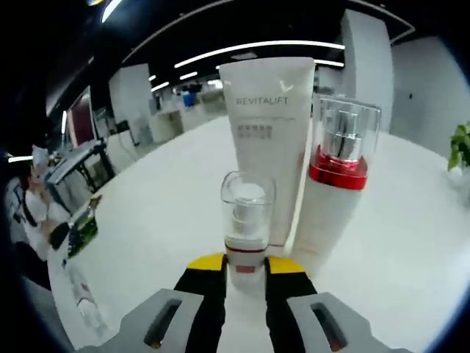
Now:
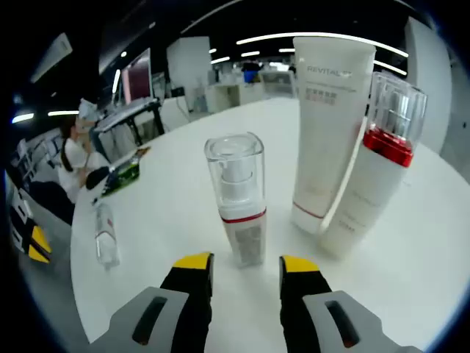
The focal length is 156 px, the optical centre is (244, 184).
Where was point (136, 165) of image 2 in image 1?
[93, 219]
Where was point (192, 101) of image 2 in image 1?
[136, 134]
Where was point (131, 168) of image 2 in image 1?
[88, 223]
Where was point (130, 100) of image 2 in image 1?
[76, 143]
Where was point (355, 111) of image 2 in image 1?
[297, 138]
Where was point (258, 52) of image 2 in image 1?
[196, 73]
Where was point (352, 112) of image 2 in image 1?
[293, 140]
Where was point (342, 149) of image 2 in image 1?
[288, 183]
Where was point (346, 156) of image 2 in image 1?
[294, 188]
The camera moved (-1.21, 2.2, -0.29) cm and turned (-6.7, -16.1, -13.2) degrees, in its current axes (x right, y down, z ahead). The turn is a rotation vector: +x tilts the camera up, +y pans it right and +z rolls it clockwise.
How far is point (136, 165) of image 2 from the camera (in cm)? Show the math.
In image 1: (93, 219)
Lens distortion: too large to triangulate
Depth by eye ≈ 32.3 cm
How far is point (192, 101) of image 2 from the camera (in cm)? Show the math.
In image 1: (136, 134)
Lens distortion: too large to triangulate
Depth by eye ≈ 356.4 cm
